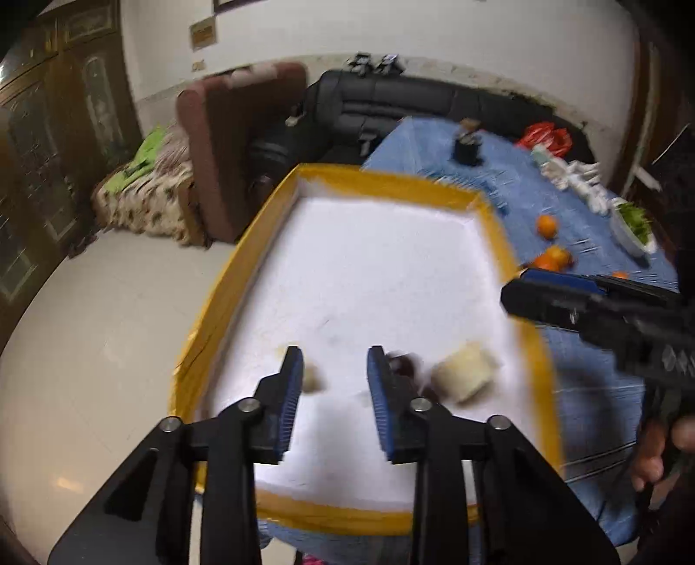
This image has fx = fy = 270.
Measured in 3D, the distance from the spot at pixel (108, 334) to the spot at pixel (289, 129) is 150.3 cm.
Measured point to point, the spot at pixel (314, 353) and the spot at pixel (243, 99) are 132.0 cm apart.
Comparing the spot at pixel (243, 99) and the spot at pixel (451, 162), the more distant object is the spot at pixel (243, 99).
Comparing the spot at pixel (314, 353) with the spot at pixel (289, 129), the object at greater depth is the spot at pixel (289, 129).
